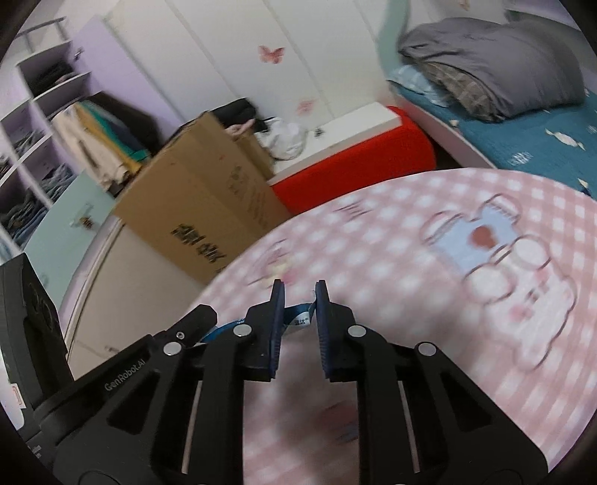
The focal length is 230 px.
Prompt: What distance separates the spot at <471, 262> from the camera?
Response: 0.120 m

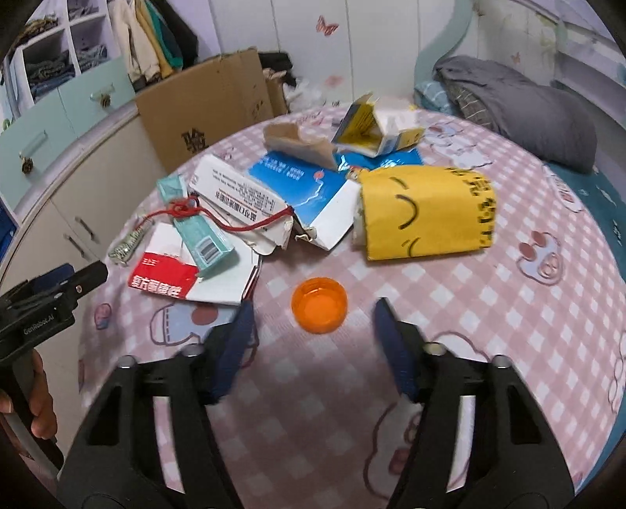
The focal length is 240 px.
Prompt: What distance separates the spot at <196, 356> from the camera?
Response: 0.068 m

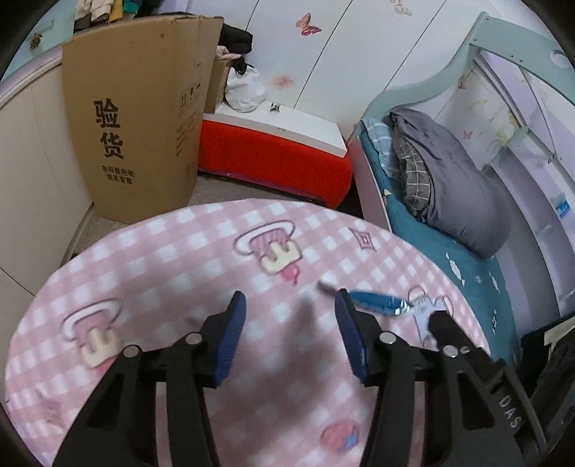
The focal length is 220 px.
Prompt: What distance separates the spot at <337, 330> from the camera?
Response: 0.145 m

